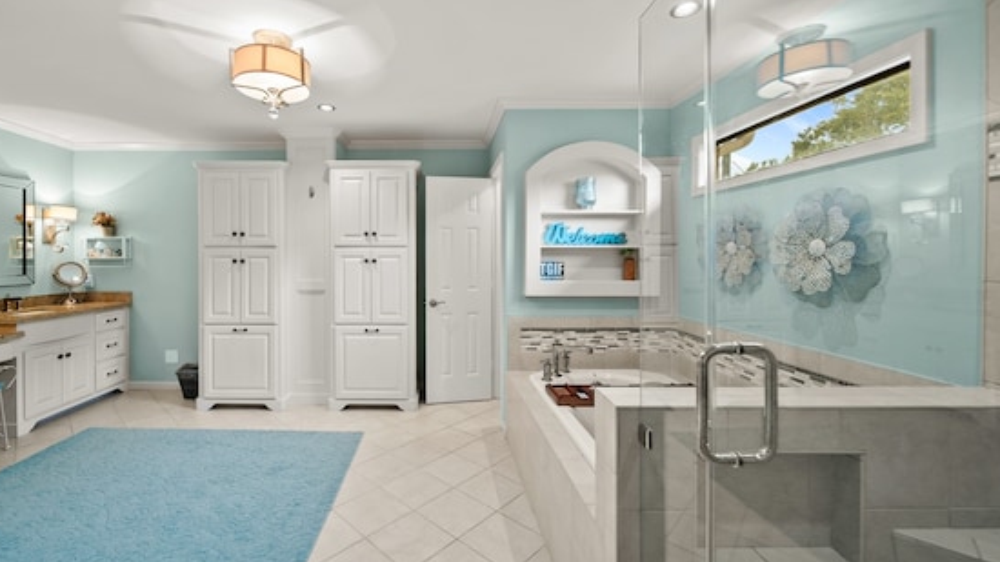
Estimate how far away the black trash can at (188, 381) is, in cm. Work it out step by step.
Opposite edges: (187, 363), (187, 399)
Physical span ≈ 34.1 cm
Apparent span = 399 - 363 = 36 px
Focal length ≈ 430 px
Distance from the camera = focal length · physical span / apparent span = 430 · 34.1 / 36 = 407.3 cm
